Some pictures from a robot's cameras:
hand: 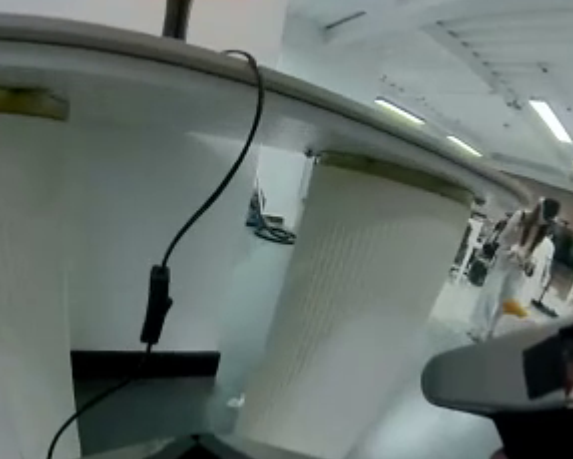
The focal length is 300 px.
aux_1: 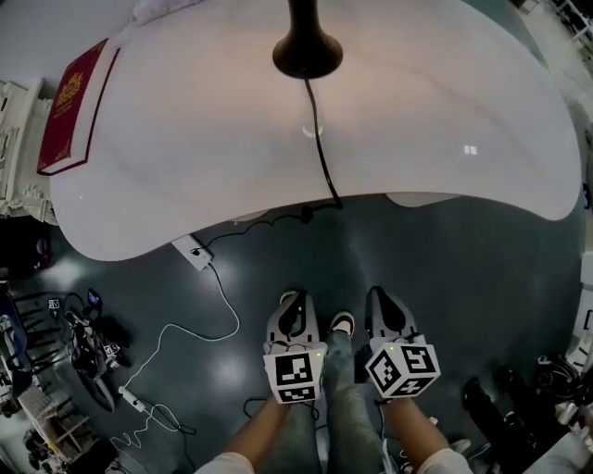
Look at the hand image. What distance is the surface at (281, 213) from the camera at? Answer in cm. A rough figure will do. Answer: approx. 395 centimetres
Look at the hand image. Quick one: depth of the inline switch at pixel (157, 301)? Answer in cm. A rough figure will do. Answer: approx. 20 centimetres
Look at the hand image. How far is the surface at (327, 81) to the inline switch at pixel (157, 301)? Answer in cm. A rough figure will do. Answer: approx. 410 centimetres
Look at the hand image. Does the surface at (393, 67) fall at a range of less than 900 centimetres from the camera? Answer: yes
